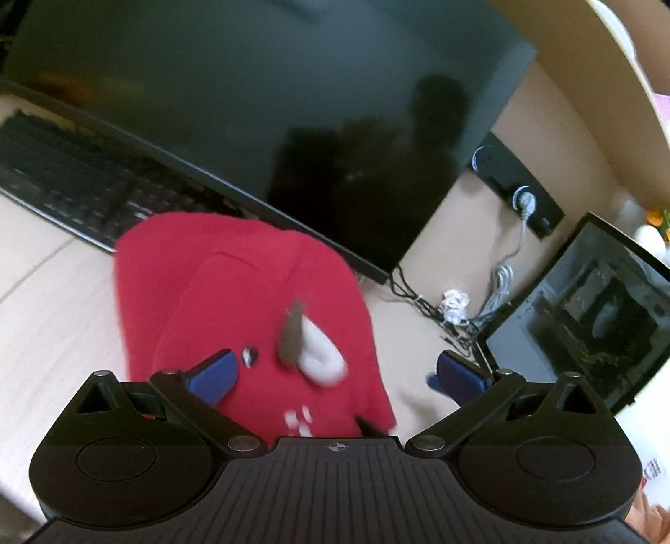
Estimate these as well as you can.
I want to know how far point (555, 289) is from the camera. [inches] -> The camera is 21 inches from point (555, 289).
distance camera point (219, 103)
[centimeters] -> Its depth is about 28 centimeters.
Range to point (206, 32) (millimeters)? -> It's 233 millimeters away.
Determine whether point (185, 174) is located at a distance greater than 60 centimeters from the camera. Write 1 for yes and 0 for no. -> 0
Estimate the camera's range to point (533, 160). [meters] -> I'd say 0.51 meters.
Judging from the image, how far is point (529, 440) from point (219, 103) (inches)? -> Somewhere around 14 inches.
